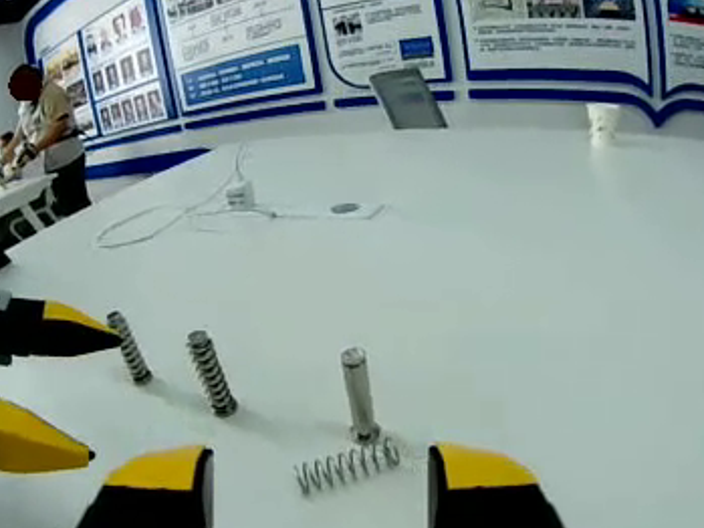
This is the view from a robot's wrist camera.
Operator: Depth estimate for point (541,301), please. (Unit: cm)
Robot: The camera is 31 centimeters from point (541,301).
Operator: Depth estimate for point (414,305), please. (Unit: cm)
Robot: The camera is 33 centimeters from point (414,305).
Operator: Depth estimate for point (406,321), please. (Unit: cm)
Robot: The camera is 32 centimeters from point (406,321).
Operator: Depth estimate for point (267,17), please. (Unit: cm)
Robot: The camera is 221 centimeters from point (267,17).
Operator: Depth estimate for point (142,129), please. (Unit: cm)
Robot: The camera is 308 centimeters from point (142,129).
Operator: Depth estimate for point (408,218), please. (Unit: cm)
Robot: The camera is 51 centimeters from point (408,218).
